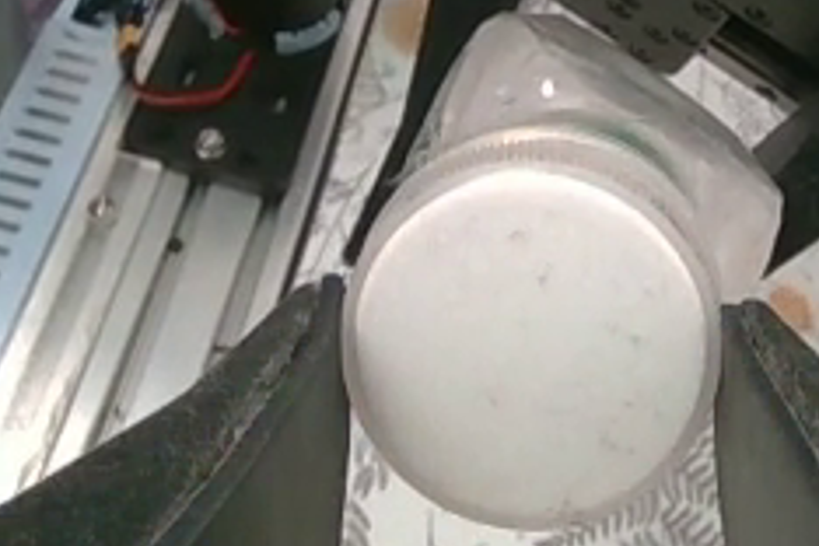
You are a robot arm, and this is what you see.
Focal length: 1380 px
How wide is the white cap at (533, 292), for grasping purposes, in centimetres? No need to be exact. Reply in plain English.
The white cap at (533, 292) is roughly 4 cm across.
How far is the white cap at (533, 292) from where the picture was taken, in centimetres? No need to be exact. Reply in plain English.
The camera sees the white cap at (533, 292) at a depth of 14 cm.
